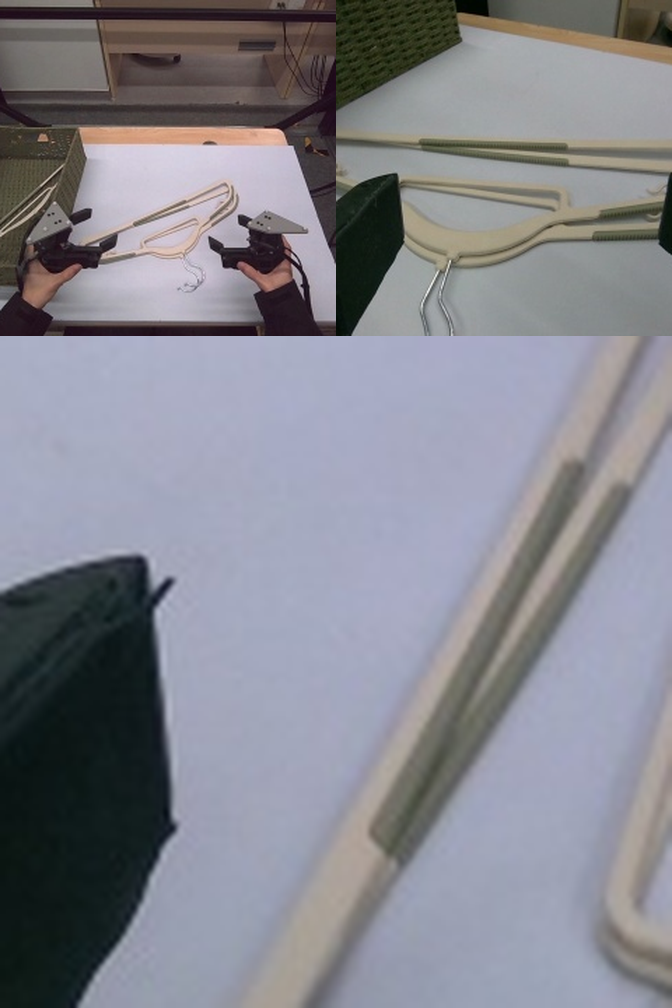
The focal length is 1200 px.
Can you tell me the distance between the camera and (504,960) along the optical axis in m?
0.244

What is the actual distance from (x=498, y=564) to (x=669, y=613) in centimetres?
4.8

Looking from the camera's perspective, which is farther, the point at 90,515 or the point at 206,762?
the point at 90,515

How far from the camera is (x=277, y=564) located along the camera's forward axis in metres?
0.330

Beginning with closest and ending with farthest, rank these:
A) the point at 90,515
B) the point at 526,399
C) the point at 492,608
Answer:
the point at 492,608 → the point at 90,515 → the point at 526,399

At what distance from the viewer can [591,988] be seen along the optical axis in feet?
0.782

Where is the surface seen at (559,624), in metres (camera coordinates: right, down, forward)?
(0.060, -0.012, 0.311)

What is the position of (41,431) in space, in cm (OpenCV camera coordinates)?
(-8.8, -7.4, 37.7)

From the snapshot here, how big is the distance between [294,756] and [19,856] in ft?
0.669

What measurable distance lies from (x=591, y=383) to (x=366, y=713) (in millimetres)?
158

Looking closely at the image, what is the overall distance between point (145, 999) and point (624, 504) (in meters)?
0.192

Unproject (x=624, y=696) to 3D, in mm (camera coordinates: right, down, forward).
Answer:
(72, 6, 292)

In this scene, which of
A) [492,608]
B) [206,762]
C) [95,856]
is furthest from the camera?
[492,608]

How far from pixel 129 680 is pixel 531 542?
24.8 cm

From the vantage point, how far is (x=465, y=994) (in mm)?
240

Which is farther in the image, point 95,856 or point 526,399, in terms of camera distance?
point 526,399

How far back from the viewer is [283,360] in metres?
0.404

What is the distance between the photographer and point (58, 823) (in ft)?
0.274

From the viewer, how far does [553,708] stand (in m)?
0.290

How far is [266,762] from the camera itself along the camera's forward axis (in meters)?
0.282

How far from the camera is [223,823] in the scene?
27.1cm

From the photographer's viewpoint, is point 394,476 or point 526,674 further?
point 394,476
